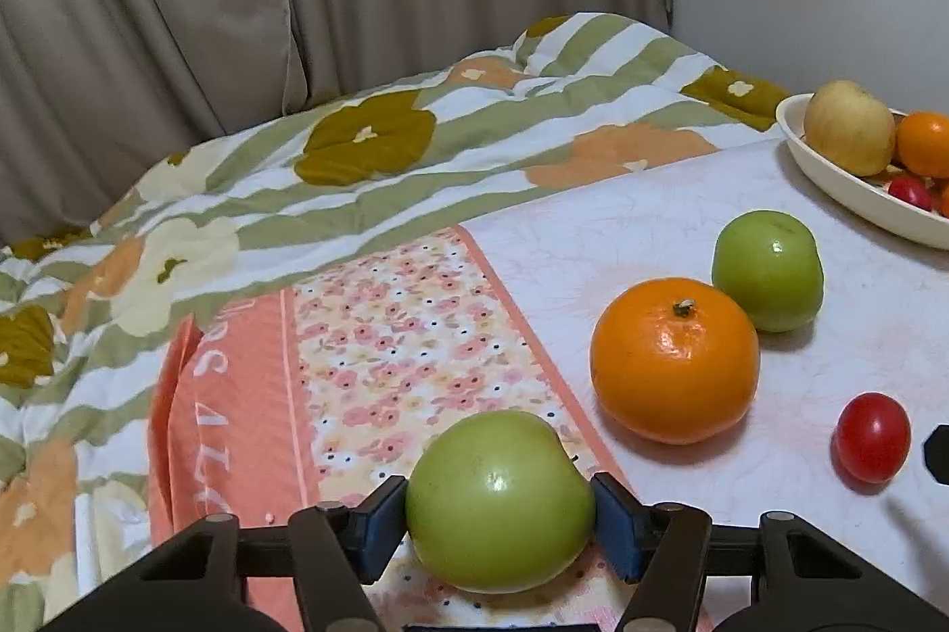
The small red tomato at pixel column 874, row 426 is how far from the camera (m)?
0.140 m

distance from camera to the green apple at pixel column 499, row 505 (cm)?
12.1 cm

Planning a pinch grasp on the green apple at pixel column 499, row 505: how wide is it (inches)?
1.9 in

